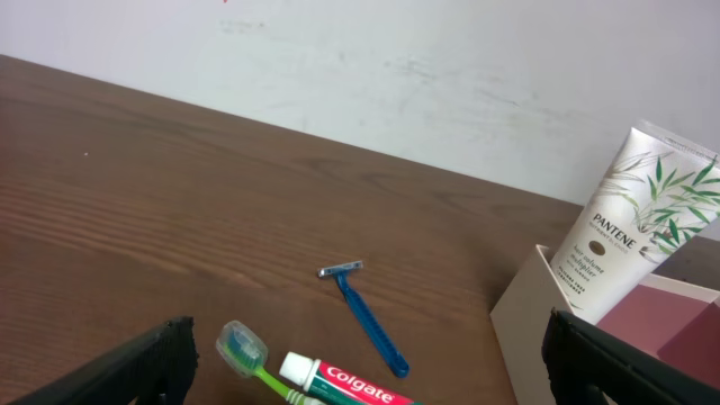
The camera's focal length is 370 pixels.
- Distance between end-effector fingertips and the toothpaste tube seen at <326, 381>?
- 168 millimeters
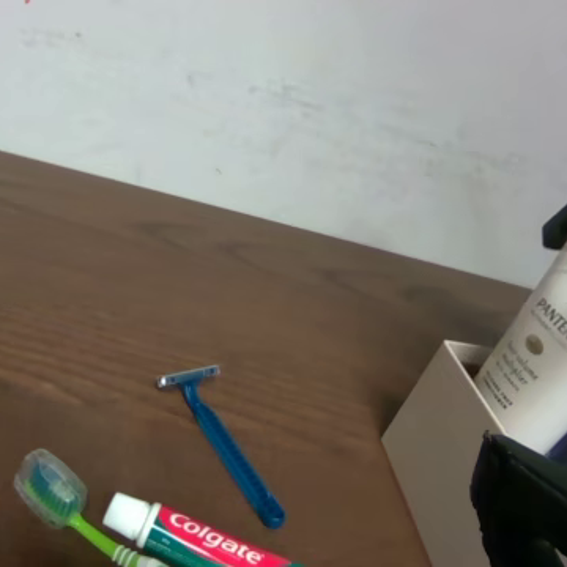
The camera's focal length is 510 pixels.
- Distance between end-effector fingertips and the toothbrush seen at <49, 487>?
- 184 millimeters
